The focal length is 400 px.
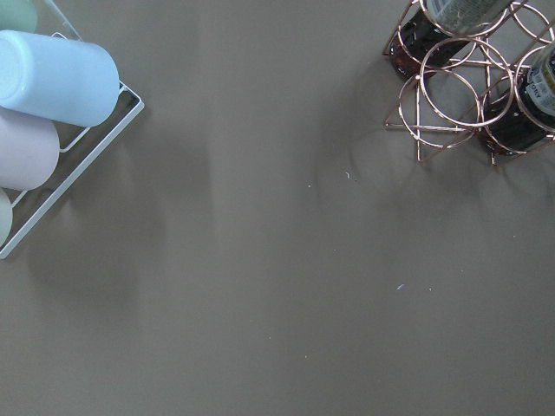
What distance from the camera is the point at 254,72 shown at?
47.2 centimetres

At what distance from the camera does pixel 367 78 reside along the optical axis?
0.478 m

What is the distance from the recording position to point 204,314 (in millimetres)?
426

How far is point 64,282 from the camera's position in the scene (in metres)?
0.424

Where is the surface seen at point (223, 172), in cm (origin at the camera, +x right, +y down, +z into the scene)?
(-6.1, -4.3, 45.1)

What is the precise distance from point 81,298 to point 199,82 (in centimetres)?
27.0

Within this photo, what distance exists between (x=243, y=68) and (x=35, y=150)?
0.240 meters

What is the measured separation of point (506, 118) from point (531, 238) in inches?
5.75

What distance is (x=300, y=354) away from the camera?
1.393ft

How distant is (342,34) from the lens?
48.5 cm

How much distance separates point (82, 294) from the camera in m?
0.423

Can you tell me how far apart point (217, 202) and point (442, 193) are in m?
0.256

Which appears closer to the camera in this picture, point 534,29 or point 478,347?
point 478,347

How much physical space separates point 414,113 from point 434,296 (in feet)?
0.692

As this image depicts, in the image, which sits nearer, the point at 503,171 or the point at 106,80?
the point at 106,80

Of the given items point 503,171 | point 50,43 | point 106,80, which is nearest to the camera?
point 50,43

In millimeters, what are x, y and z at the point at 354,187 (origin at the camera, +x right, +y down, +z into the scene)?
(86, -26, 456)

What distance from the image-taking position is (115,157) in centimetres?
44.8

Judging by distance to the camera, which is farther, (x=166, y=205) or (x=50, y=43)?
(x=166, y=205)

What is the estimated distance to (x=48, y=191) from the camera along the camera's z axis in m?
0.439

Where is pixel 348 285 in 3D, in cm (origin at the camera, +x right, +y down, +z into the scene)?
(7.6, 8.2, 43.9)

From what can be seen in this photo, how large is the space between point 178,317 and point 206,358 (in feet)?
0.170

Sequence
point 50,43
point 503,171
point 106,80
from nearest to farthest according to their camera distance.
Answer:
1. point 50,43
2. point 106,80
3. point 503,171
